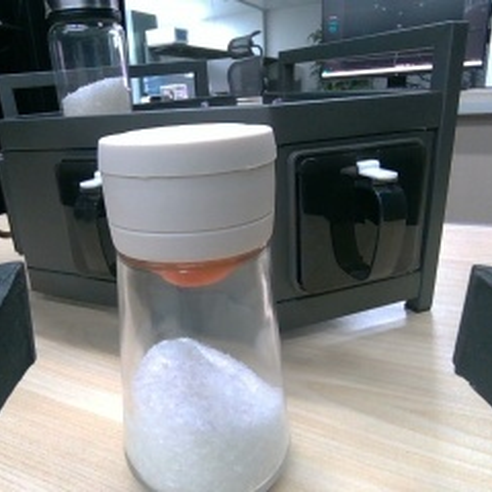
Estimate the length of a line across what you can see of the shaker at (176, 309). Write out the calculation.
Real span ≈ 5.3 cm
Edges: (120, 312), (273, 305)
Apparent span = √((273 - 120)² + (312 - 305)²) = 153 px
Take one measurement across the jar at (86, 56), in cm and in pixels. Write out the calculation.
Real span ≈ 5.5 cm
Edges: (52, 60), (123, 53)
Apparent span = √((123 - 52)² + (60 - 53)²) = 71 px
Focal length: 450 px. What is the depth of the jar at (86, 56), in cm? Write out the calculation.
Depth = focal length · real span / apparent span = 450 · 5.5 / 71 = 34.9 cm
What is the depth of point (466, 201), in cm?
157.4
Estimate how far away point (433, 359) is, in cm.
25.5
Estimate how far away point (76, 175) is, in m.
0.291
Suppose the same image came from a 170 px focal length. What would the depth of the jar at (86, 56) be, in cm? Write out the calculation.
Depth = focal length · real span / apparent span = 170 · 5.5 / 71 = 13.2 cm
